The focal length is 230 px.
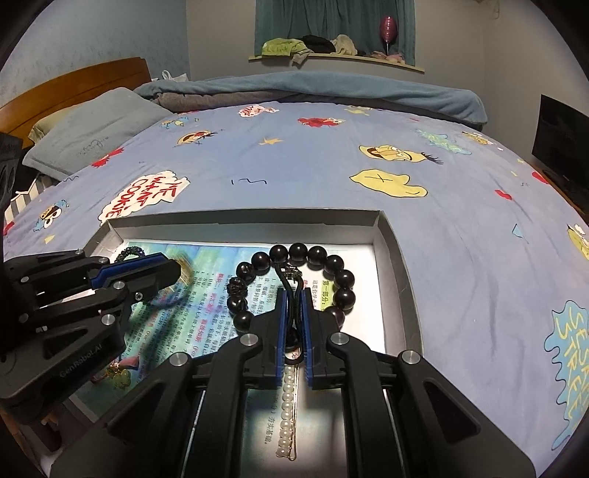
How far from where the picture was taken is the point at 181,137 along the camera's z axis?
1.777ft

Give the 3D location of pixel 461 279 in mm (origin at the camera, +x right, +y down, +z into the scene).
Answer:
(138, 31, 145)

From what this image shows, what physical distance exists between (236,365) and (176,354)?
0.023m

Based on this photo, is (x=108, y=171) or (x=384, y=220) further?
(x=108, y=171)

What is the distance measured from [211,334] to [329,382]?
9.6 centimetres

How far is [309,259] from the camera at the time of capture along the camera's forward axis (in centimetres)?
16.7

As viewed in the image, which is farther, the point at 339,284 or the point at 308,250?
the point at 308,250

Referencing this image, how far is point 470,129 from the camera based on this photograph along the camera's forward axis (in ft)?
2.130

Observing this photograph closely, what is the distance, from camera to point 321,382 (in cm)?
6.5

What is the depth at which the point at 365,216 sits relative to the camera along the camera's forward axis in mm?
163

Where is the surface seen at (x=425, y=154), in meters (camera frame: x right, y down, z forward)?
(0.260, -0.167, 0.361)

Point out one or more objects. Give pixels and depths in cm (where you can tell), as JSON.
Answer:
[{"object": "black cord", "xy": [289, 291]}, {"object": "pearl strand", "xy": [286, 397]}, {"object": "rolled blanket", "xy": [331, 88], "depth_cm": 81.0}, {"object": "wooden headboard", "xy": [74, 81]}, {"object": "big black bead bracelet", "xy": [344, 279]}, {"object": "shallow grey box", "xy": [398, 258], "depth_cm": 12.7}]

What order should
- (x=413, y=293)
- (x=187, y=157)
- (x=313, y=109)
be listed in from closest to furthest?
(x=413, y=293)
(x=187, y=157)
(x=313, y=109)

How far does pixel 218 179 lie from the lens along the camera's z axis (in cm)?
30.9

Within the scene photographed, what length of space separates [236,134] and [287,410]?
55.5 cm

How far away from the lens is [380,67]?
1483 mm

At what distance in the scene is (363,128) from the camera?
0.497 metres

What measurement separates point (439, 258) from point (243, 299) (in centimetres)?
16.1
